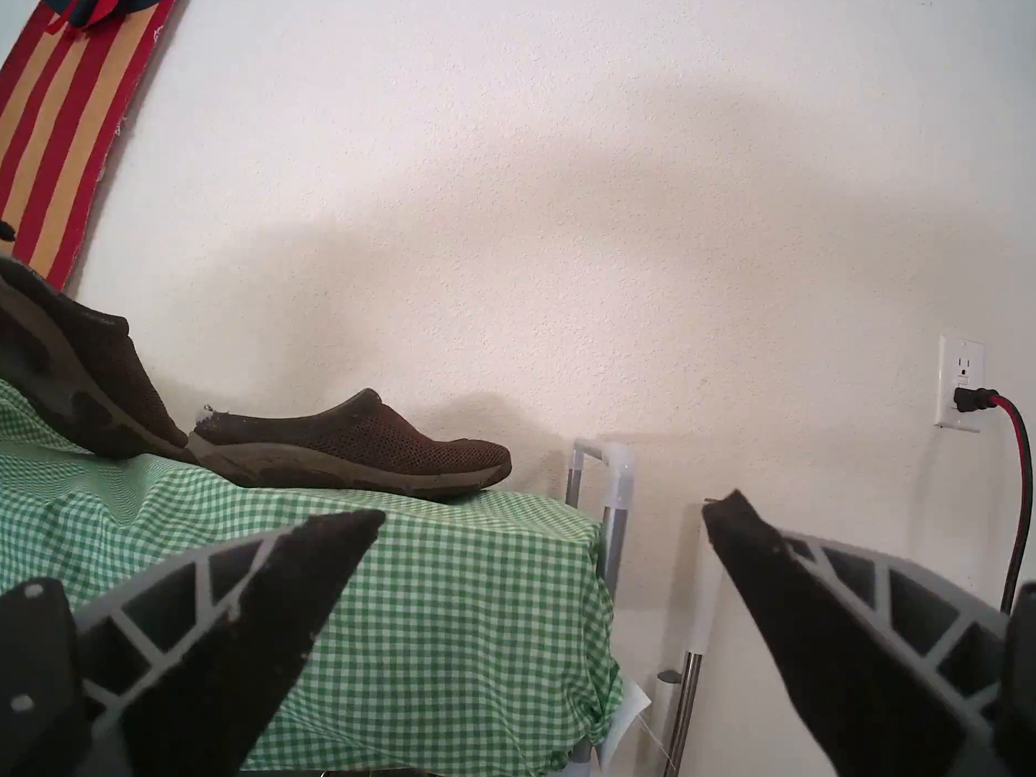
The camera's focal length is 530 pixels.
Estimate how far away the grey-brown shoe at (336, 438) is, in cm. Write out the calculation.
Real size ≈ 24.9 cm
Endpoints: (194, 429), (508, 451)
Size in the image = sqrt((508 - 194)^2 + (451 - 429)^2) = 315 px
Distance = focal length * real size / size in the image = 530 * 24.9 / 315 = 41.9 cm
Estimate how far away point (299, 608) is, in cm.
8.7
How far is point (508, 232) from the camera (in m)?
0.624
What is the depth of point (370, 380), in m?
0.600
